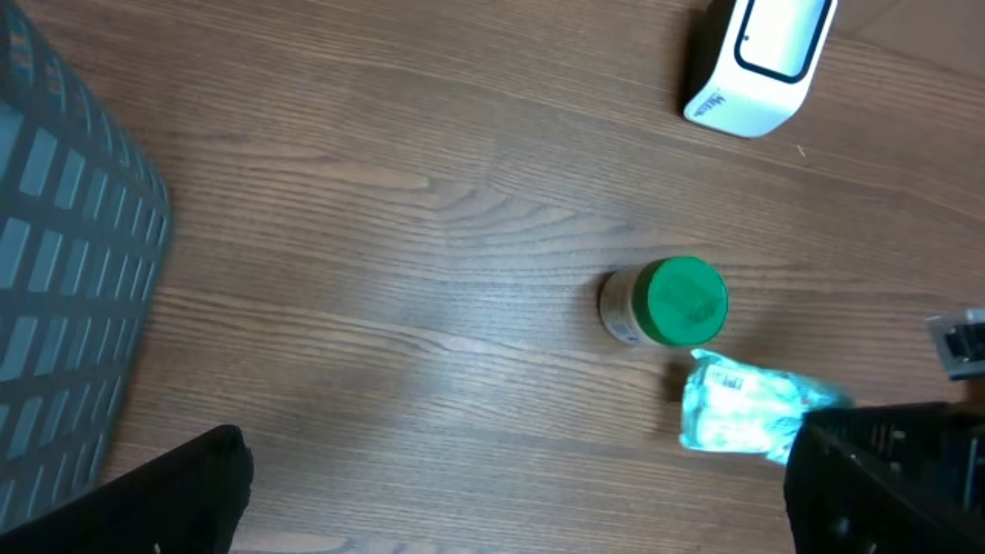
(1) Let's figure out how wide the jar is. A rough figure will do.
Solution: Around 6 cm.
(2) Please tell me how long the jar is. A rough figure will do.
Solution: Around 10 cm.
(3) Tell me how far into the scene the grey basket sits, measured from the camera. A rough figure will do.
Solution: Around 22 cm.
